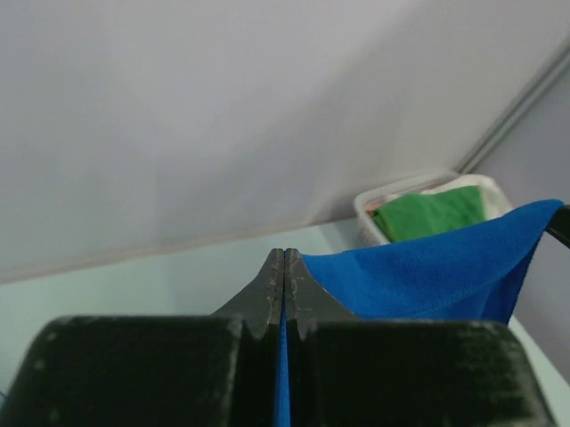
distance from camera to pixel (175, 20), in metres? 0.316m.
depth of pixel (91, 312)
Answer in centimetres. 49.5cm.
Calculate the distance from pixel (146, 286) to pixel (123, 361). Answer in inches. 22.0in.
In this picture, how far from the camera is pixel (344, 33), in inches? 15.7in.
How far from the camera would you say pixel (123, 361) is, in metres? 0.031m.
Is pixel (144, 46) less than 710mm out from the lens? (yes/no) Yes.
